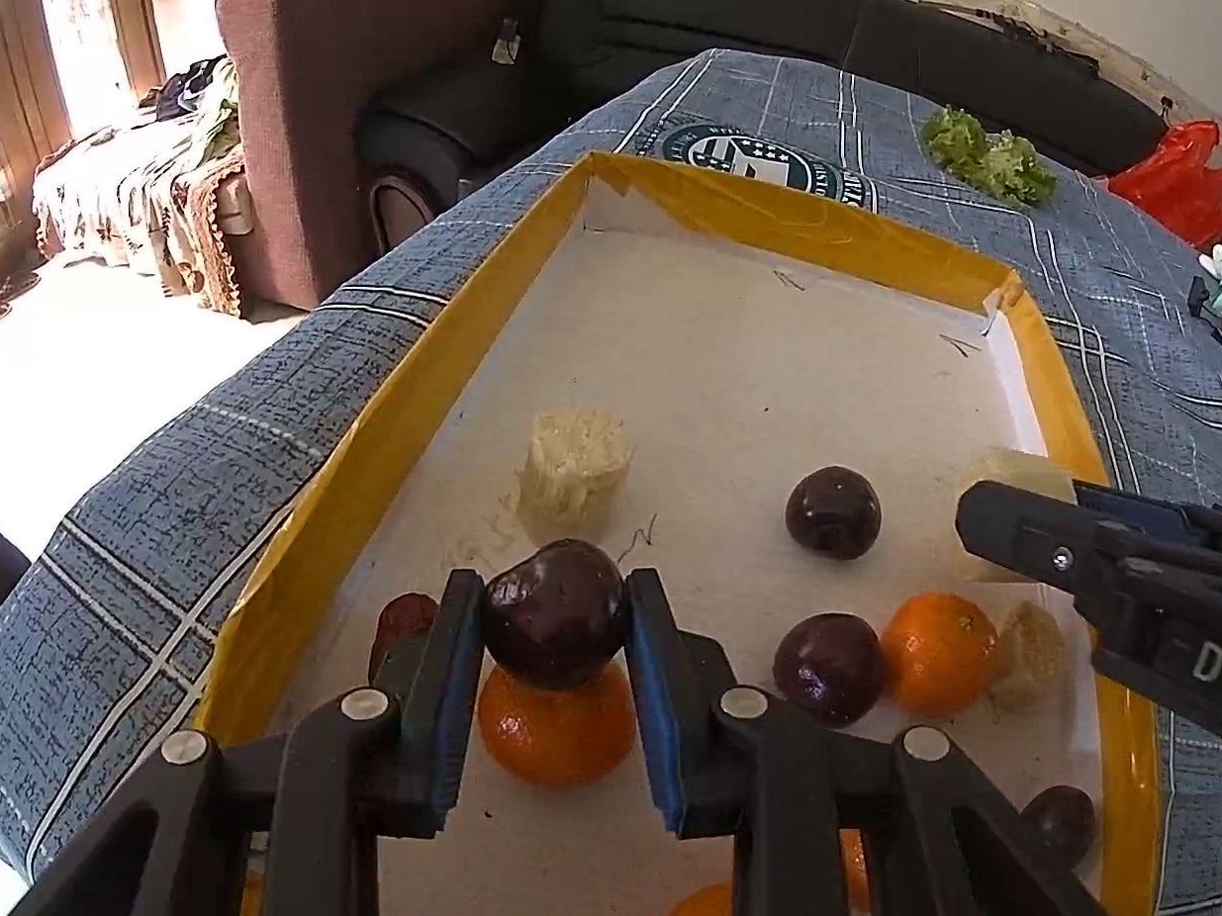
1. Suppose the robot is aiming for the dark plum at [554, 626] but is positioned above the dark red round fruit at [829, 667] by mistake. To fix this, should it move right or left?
left
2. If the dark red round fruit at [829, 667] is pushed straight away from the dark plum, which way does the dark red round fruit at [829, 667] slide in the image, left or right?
right
